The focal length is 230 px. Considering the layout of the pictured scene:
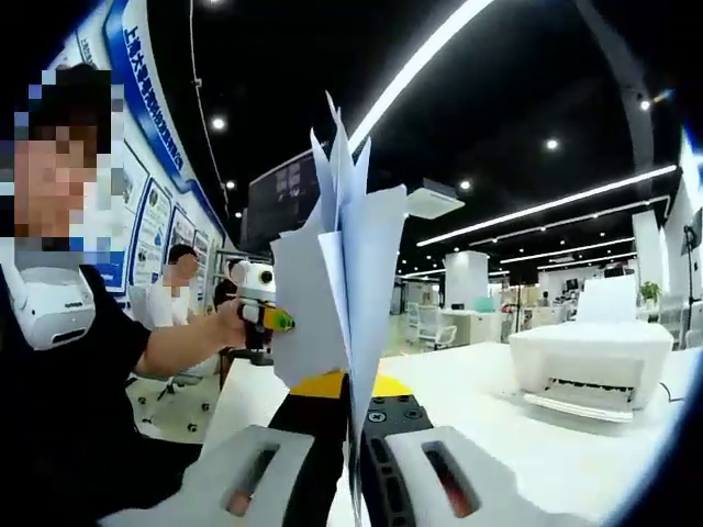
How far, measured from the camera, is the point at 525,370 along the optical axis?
1.230ft

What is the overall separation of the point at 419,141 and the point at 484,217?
2646 millimetres

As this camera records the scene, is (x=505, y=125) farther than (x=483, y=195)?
No

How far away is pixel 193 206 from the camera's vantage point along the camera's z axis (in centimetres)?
285.8

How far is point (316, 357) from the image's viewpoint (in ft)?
0.78

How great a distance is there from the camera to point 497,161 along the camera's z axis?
100.98 inches

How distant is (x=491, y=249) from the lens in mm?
5604

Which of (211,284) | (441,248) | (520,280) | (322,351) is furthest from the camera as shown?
(441,248)

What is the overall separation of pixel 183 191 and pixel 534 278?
521.6cm

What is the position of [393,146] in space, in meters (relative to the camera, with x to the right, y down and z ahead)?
(0.565, -1.573, 2.688)

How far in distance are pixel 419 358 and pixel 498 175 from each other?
11.087ft

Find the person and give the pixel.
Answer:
(66, 372)

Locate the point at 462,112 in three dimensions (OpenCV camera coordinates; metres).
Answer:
(1.237, -1.703, 1.900)

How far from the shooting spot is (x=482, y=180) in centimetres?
308.2

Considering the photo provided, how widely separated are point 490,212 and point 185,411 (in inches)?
212.22

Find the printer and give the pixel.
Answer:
(593, 368)

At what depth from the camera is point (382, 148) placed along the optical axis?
2757 millimetres

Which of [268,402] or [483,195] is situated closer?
[268,402]

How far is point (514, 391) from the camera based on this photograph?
0.40 metres
